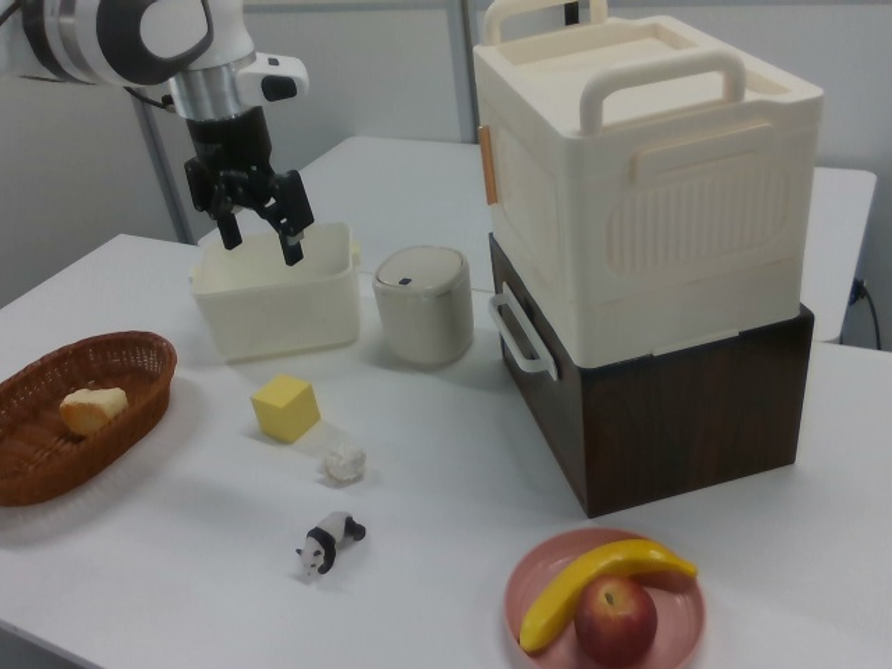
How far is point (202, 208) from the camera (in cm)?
92.1
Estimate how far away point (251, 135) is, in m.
0.822
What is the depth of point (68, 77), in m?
0.724
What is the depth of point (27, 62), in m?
0.721
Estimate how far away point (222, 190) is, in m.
0.871
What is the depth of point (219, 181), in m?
0.868
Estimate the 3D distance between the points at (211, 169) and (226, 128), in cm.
4.8
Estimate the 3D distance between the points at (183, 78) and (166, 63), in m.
0.076
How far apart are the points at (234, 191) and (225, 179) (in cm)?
1.6
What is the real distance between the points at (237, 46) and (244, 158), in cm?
10.5
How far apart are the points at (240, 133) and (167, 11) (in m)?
0.147
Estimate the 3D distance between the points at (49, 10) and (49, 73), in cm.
6.4
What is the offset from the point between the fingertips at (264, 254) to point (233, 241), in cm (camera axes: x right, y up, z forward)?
-3.8, 1.6, 1.7
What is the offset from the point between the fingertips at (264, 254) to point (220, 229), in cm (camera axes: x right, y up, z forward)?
-4.7, 2.7, 0.0
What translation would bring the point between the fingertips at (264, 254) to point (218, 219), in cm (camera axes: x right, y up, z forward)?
-4.9, 3.7, -0.6
